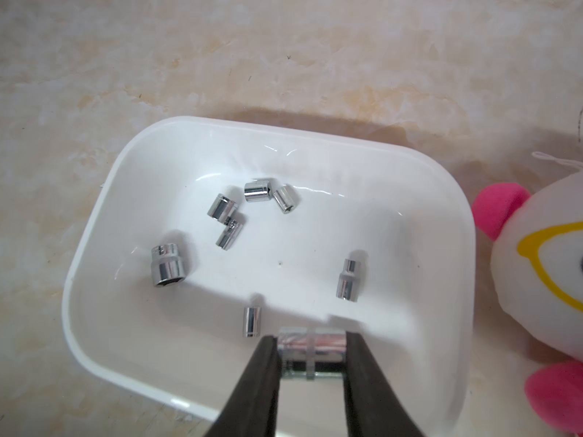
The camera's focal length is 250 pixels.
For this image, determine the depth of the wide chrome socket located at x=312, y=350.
0.088 m
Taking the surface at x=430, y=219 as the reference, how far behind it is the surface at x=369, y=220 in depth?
0.042 m
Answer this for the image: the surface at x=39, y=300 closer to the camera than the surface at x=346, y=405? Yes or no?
No
